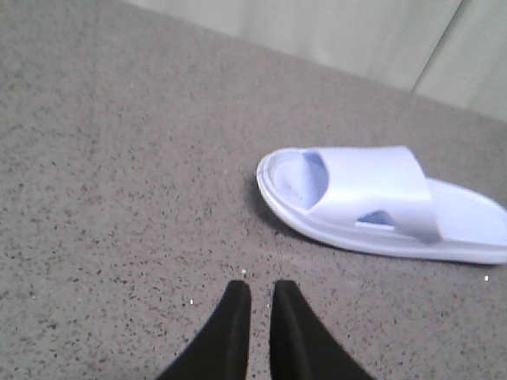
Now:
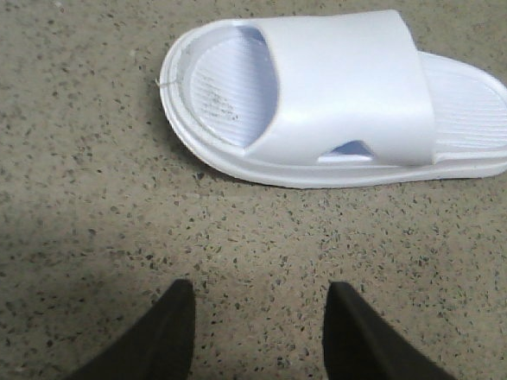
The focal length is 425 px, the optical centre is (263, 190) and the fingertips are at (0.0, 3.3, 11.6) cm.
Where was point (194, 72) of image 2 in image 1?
[276, 171]
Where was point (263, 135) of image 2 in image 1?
[318, 201]
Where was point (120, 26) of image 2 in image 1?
[230, 152]
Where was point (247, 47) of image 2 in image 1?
[307, 166]
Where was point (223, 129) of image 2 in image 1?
[293, 201]
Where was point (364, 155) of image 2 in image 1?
[388, 225]
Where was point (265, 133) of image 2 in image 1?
[320, 200]
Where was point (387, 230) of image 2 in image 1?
[413, 288]
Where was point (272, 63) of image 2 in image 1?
[325, 167]
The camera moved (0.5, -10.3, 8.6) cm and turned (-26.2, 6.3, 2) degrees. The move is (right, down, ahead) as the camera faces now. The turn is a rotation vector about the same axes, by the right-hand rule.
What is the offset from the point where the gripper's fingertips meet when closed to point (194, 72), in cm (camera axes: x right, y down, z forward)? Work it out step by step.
In image 1: (276, 171)
Lens distortion: small
With the camera's turn undone = (276, 171) rotated by (26.2, -6.3, -2) degrees = (222, -43)
Disparity in y = -43 − 72 = -115 px
Pixels from centre = -43 − 190 = -233 px
Depth = (focal length × move down − pixels from centre × move ahead) ÷ disparity = (425 × (-10.3) − (-233) × 8.6) ÷ (-115) = (-4377.5 − (-2003.8)) ÷ (-115) = -2373.7 ÷ (-115) = 20.6 cm
Right of the camera = (x − centre x) × depth ÷ focal length = (194 − 263) × 20.6 ÷ 425 = -3.3 cm
Down from the camera = (y − centre y) × depth ÷ focal length = (72 − 190) × 20.6 ÷ 425 = -5.7 cm
Offset = (right, down, depth) − fingertips = (-3.3, -5.7, 20.6) − (0.0, 3.3, 11.6) = (-3.3, -9.0, 9.0) cm
Between the fingers? no
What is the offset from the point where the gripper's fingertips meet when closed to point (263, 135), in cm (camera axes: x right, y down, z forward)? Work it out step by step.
In image 1: (318, 201)
Lens distortion: small
With the camera's turn undone = (318, 201) rotated by (26.2, -6.3, -2) degrees = (270, -6)
Disparity in y = -6 − 135 = -141 px
Pixels from centre = -6 − 190 = -196 px
Depth = (focal length × move down − pixels from centre × move ahead) ÷ disparity = (425 × (-10.3) − (-196) × 8.6) ÷ (-141) = (-4377.5 − (-1685.6)) ÷ (-141) = -2691.9 ÷ (-141) = 19.1 cm
Right of the camera = (x − centre x) × depth ÷ focal length = (263 − 263) × 19.1 ÷ 425 = 0.0 cm
Down from the camera = (y − centre y) × depth ÷ focal length = (135 − 190) × 19.1 ÷ 425 = -2.5 cm
Offset = (right, down, depth) − fingertips = (0.0, -2.5, 19.1) − (0.0, 3.3, 11.6) = (0.0, -5.8, 7.5) cm
Between the fingers? no
